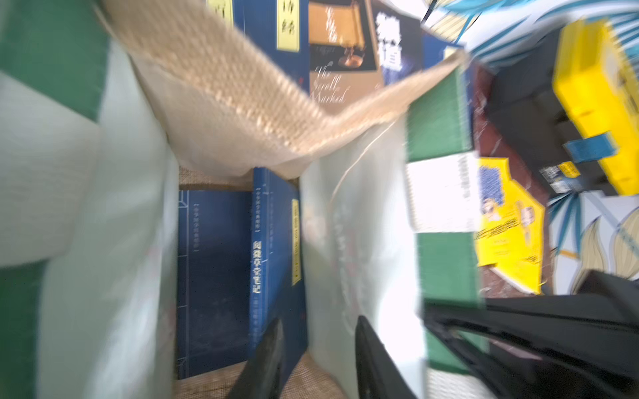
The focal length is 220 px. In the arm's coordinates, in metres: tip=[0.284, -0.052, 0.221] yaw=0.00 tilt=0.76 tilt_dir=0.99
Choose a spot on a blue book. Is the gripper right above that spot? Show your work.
Blue book: at (278, 298)
Going straight down, the gripper lands at: (268, 285)
Gap right in the image: about 0.014 m
Gap up in the image: about -0.015 m
Image right, in the arm's axes = (cos(yaw), sin(yaw)) = (cos(0.00), sin(0.00)) = (1.000, 0.000)
Image up, in the arm's axes = (-sin(yaw), cos(yaw)) = (0.000, 1.000)
Move = gap right * image right + gap up * image up = 0.014 * (1.000, 0.000) + (-0.015) * (0.000, 1.000) = (0.014, -0.015) m
Target = tip + move = (0.284, -0.052) + (0.014, -0.015) = (0.298, -0.067) m
Distance to move = sqrt(0.014^2 + (-0.015)^2) = 0.021 m
Lined up (within 0.02 m)? 0.021 >= 0.02, so no
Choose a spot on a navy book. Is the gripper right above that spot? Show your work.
Navy book: at (214, 227)
Going straight down, the gripper lands at: (268, 285)
Gap right in the image: about -0.035 m
Gap up in the image: about 0.043 m
Image right, in the arm's axes = (cos(yaw), sin(yaw)) = (cos(0.00), sin(0.00)) = (1.000, 0.000)
Image up, in the arm's axes = (-sin(yaw), cos(yaw)) = (0.000, 1.000)
Move = gap right * image right + gap up * image up = -0.035 * (1.000, 0.000) + 0.043 * (0.000, 1.000) = (-0.035, 0.043) m
Target = tip + move = (0.284, -0.052) + (-0.035, 0.043) = (0.249, -0.009) m
Distance to move = sqrt((-0.035)^2 + 0.043^2) = 0.055 m
Lined up (within 0.02 m)? 0.055 >= 0.02, so no
